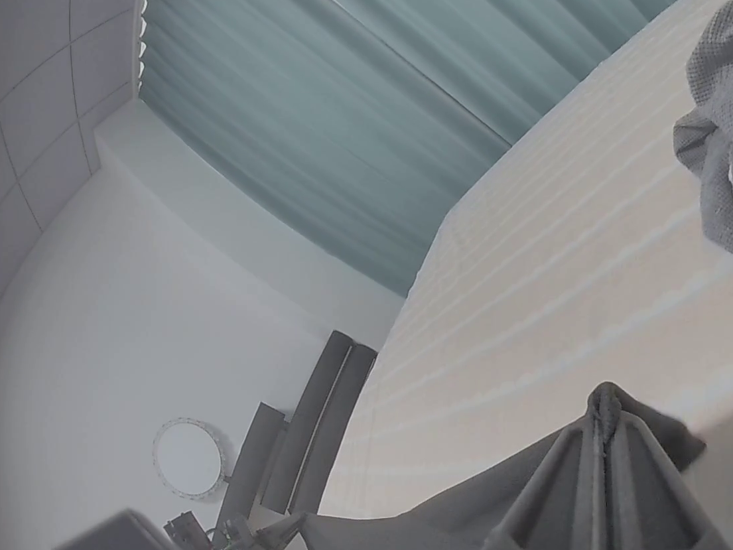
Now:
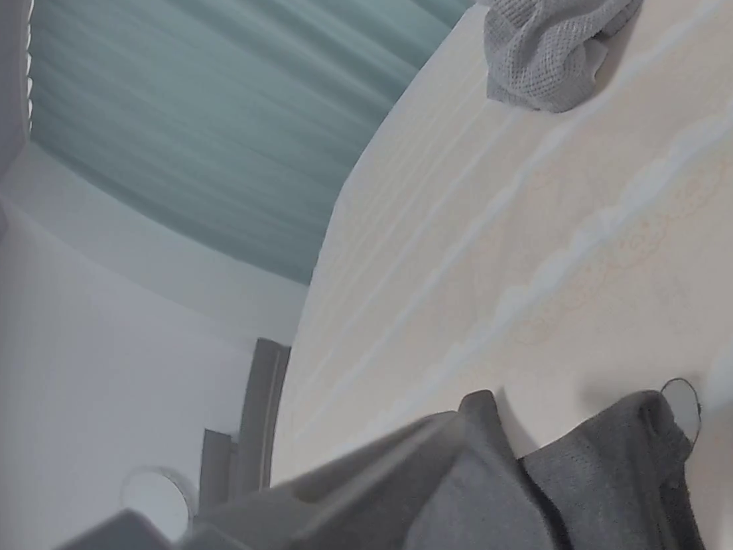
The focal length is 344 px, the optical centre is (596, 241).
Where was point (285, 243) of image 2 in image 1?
[380, 247]
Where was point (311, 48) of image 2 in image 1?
[435, 75]
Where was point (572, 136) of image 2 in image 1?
out of view
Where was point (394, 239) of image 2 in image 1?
[541, 334]
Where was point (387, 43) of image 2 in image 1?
[510, 82]
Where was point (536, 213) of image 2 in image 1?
out of view
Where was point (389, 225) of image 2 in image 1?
[530, 308]
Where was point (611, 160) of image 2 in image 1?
out of view
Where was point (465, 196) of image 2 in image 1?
[665, 343]
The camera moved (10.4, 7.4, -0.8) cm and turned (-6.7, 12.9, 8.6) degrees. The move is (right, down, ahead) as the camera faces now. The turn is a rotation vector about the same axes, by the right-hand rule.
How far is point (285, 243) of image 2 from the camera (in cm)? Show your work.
Same point in image 1: (380, 247)
Lens distortion: too large to triangulate
Estimated depth ≈ 179.5 cm
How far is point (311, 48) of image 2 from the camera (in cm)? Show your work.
Same point in image 1: (435, 75)
Lens distortion: too large to triangulate
Estimated depth ≈ 107.6 cm
